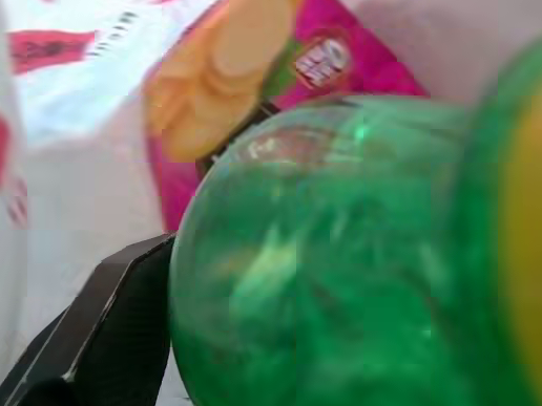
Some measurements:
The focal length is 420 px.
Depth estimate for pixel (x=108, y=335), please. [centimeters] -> ~6.5 centimeters
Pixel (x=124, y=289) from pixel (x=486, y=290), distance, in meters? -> ~0.059 meters
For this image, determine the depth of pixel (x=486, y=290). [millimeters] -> ~63 millimeters
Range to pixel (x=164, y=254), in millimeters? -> ~84 millimeters
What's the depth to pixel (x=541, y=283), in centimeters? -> ~6.3 centimeters
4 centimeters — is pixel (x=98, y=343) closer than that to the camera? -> nope
